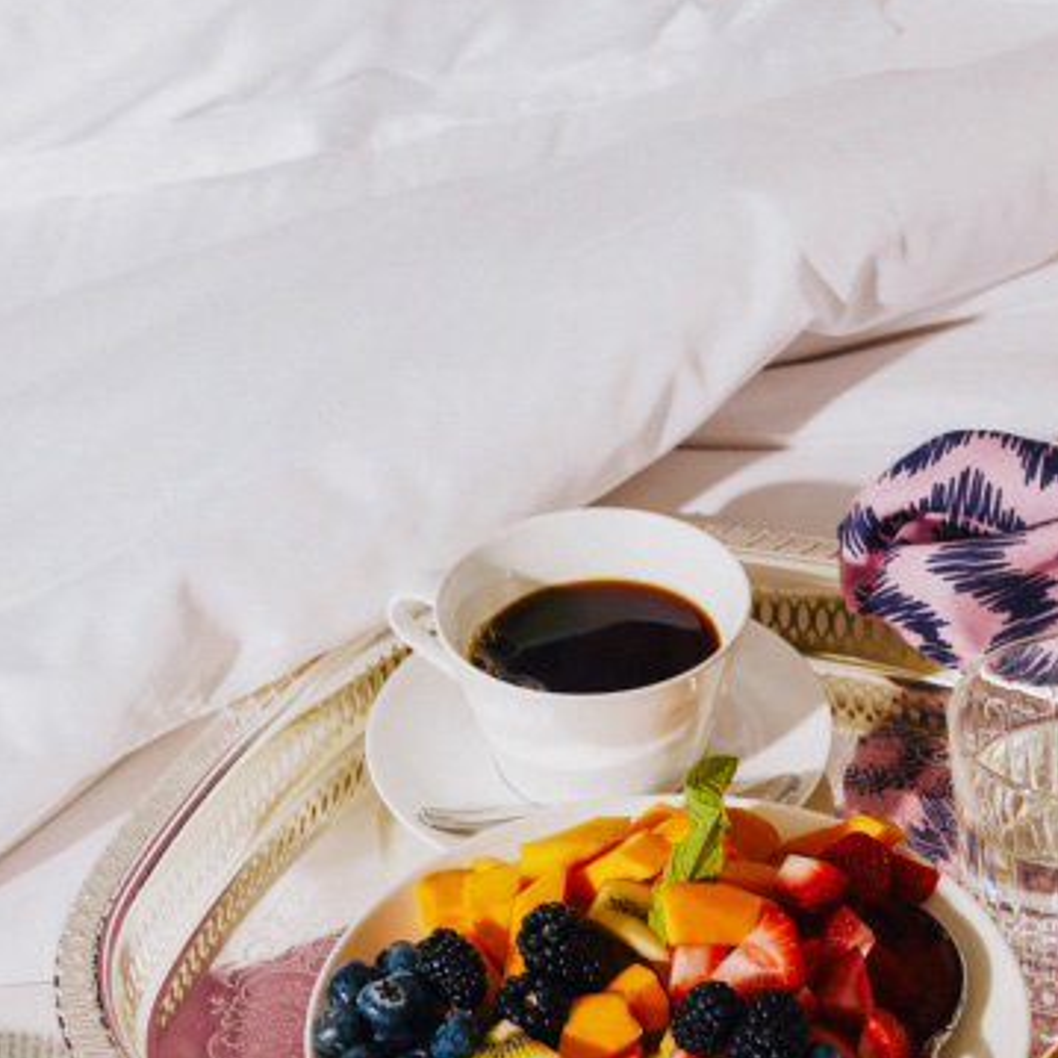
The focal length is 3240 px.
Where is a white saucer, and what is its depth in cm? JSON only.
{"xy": [470, 776], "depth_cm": 107.6}
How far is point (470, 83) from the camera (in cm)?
143.8
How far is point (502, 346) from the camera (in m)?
1.185
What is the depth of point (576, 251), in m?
1.218
